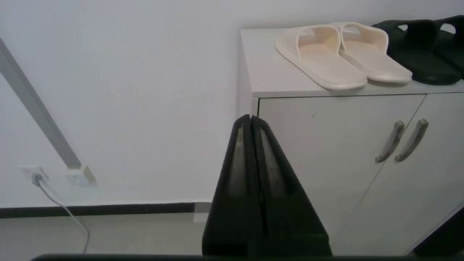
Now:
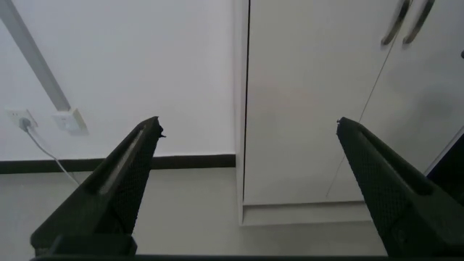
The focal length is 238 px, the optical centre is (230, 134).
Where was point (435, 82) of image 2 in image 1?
[424, 183]
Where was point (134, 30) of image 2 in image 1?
[143, 105]
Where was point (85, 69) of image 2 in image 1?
[96, 136]
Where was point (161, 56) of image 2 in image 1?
[168, 125]
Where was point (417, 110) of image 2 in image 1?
[408, 201]
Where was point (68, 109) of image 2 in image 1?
[79, 166]
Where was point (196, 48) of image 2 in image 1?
[202, 119]
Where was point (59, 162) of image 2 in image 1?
[66, 208]
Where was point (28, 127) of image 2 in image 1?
[40, 181]
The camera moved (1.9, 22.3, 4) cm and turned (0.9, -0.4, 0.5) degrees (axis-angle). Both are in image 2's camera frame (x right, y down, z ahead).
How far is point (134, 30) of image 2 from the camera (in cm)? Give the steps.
Same point in image 1: (143, 105)
Lens distortion: small
With the camera's turn undone = (143, 105) rotated by (-0.9, 0.4, -0.5) degrees = (145, 110)
Shift in y = 110 − 30 = 80 px
Pixels from centre = 110 − 134 = -24 px
Depth = (focal length × move down − pixels from centre × move ahead) / shift = (238 × 22.3 − (-24) × 4) / 80 = (5307.4 − (-96)) / 80 = 5403.4 / 80 = 67.5 cm
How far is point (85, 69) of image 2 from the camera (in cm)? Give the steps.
Same point in image 1: (96, 136)
Lens distortion: small
With the camera's turn undone = (96, 136) rotated by (-0.9, 0.4, -0.5) degrees = (98, 141)
Shift in y = 141 − 69 = 72 px
Pixels from centre = 141 − 134 = 7 px
Depth = (focal length × move down − pixels from centre × move ahead) / shift = (238 × 22.3 − 7 × 4) / 72 = (5307.4 − 28) / 72 = 5279.4 / 72 = 73.3 cm
